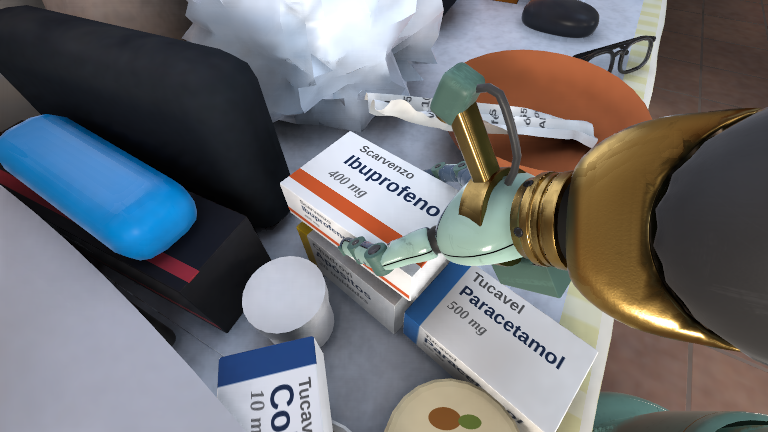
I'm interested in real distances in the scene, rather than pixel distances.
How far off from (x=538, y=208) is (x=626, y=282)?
35mm

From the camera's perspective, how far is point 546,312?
270 millimetres

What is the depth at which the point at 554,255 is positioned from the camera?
123 mm

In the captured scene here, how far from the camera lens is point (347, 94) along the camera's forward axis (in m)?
0.364

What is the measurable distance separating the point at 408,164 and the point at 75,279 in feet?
0.674

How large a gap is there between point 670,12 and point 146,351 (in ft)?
10.593

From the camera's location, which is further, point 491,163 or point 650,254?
point 491,163

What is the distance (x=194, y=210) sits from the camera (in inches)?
8.72

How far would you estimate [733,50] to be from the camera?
199.9cm

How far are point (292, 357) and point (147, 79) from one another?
0.184m

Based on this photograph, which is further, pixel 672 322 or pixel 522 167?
pixel 522 167

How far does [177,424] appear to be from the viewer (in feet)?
0.488

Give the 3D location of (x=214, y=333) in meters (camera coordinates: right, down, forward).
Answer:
(-0.129, 0.089, 0.265)

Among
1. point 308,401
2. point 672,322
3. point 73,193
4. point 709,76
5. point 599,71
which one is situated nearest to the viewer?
point 672,322

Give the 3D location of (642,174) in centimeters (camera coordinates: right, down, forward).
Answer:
(7.6, -1.2, 10.3)

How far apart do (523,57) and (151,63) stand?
36.9cm

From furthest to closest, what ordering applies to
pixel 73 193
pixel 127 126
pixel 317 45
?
pixel 317 45 > pixel 127 126 > pixel 73 193

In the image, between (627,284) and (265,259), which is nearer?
(627,284)

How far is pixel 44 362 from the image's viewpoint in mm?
162

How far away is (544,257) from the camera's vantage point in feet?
0.421

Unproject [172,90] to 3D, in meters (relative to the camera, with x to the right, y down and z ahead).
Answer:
(-0.124, -0.074, 0.205)

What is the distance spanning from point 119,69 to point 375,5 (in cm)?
18.1

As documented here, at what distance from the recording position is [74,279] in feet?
0.637
